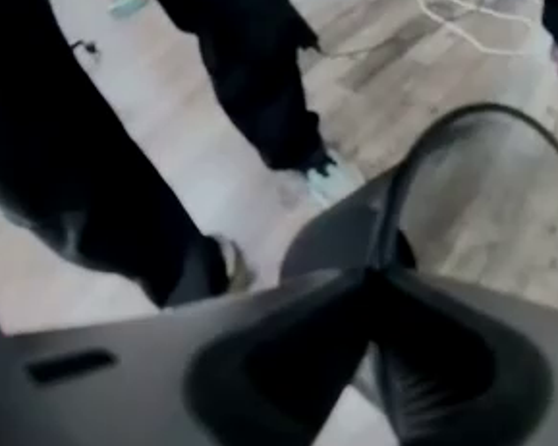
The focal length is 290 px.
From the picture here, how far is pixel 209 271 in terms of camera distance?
0.556m

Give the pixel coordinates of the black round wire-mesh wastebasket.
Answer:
(340,224)

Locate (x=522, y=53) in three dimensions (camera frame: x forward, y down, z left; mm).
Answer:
(564, -490, -731)

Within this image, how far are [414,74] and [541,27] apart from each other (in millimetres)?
561

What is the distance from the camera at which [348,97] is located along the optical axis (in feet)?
2.390

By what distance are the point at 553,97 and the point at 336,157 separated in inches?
25.50

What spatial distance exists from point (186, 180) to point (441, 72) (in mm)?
787

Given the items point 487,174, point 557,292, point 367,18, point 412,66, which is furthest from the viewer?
point 367,18

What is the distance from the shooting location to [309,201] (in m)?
0.680

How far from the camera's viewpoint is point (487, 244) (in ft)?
1.676

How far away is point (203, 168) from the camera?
0.814 m

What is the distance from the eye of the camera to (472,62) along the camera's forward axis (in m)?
0.620

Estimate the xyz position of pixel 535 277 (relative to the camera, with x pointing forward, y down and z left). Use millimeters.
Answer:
(457, 152, -496)

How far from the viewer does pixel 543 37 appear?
54.4 cm

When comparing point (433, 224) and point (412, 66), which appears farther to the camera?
point (412, 66)

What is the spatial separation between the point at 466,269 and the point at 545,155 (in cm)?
35.7

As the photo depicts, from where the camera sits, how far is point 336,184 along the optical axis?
1.996 feet

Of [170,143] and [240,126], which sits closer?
[240,126]
